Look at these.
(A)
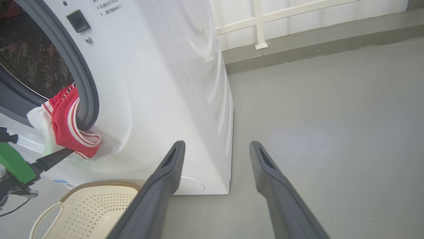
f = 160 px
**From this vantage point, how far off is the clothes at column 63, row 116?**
30.4 centimetres

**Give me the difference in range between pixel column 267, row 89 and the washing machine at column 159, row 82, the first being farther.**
53.7 centimetres

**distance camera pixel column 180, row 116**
25.2 centimetres

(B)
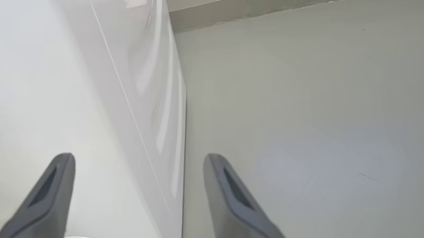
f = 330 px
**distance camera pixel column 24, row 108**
22.9 centimetres

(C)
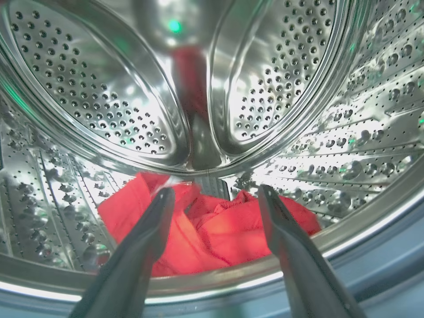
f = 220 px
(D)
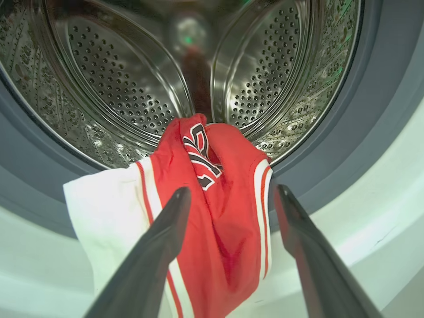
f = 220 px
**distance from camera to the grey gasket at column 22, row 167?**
15.6 centimetres

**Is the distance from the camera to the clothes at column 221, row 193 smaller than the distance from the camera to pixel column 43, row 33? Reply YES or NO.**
YES

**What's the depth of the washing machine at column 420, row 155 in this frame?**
16.1 centimetres

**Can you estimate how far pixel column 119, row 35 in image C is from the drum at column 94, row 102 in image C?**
11.1 centimetres

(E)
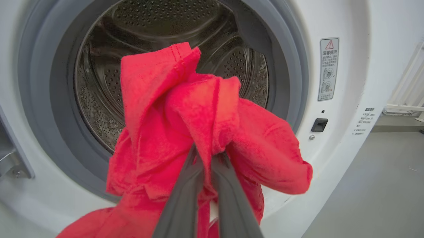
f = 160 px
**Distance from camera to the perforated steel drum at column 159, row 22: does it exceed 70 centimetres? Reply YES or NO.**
NO

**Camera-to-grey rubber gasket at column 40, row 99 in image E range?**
15.2 centimetres

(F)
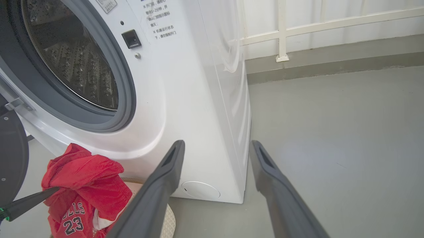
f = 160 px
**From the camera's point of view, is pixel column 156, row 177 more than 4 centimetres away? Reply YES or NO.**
YES

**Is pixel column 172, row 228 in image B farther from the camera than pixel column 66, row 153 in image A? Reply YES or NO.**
YES

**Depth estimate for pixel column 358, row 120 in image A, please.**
48.9 centimetres

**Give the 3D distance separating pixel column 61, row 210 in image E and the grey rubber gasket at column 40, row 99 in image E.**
16.5 centimetres

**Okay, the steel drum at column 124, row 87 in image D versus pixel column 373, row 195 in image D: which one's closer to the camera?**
Pixel column 373, row 195 in image D

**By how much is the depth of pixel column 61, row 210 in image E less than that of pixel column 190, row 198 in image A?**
26.2 centimetres

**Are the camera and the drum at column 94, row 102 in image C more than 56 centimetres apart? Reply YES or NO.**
NO

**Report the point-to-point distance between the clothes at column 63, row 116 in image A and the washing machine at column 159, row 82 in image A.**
23.7 centimetres

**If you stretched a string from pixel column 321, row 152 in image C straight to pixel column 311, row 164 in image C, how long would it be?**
2.2 centimetres

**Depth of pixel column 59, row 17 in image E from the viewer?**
12.9 centimetres

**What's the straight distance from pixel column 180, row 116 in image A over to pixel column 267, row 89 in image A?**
60.3 centimetres

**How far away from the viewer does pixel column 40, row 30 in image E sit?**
12.9 centimetres

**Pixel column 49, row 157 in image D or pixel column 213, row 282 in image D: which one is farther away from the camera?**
Pixel column 49, row 157 in image D

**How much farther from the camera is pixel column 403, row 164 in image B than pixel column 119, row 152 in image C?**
16.2 centimetres

